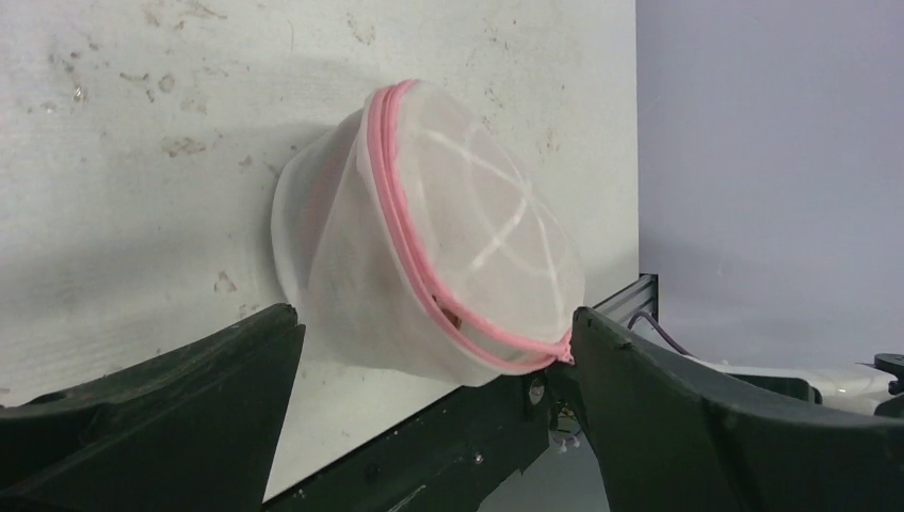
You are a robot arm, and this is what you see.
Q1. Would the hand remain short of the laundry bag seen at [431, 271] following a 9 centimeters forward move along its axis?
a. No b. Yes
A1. a. No

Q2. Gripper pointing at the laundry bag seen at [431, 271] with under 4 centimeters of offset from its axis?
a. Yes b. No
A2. a. Yes

